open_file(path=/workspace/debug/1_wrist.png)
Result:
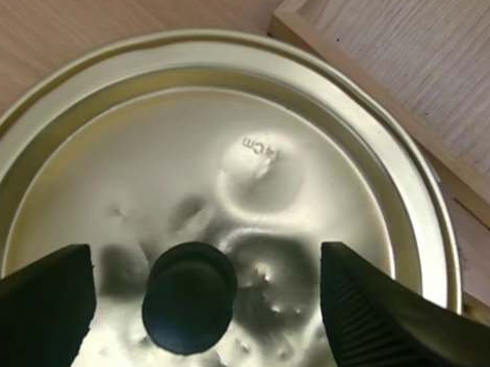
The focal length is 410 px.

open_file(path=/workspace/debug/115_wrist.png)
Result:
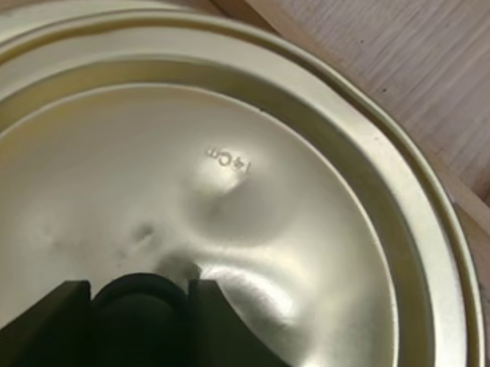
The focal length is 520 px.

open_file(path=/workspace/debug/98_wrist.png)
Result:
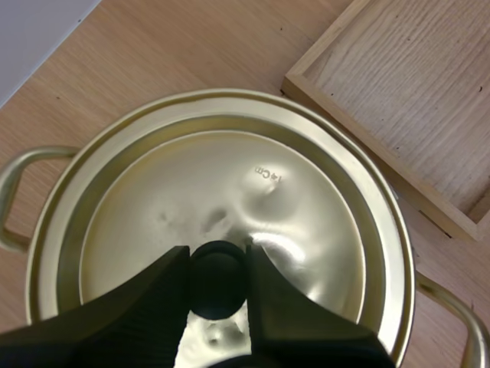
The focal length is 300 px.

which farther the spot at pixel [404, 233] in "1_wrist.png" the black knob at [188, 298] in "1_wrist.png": The spot at pixel [404, 233] in "1_wrist.png"
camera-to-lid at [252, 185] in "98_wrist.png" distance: 0.141 meters
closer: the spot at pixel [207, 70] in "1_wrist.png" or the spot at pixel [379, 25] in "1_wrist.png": The spot at pixel [207, 70] in "1_wrist.png"
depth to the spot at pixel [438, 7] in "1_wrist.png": 0.201 meters
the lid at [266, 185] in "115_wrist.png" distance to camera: 0.143 meters
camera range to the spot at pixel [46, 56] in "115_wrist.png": 0.131 meters
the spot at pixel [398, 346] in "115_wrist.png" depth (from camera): 0.145 meters
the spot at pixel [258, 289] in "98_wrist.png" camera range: 0.082 meters
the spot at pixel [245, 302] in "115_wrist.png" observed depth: 0.141 meters
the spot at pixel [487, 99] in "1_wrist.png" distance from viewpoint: 0.202 meters
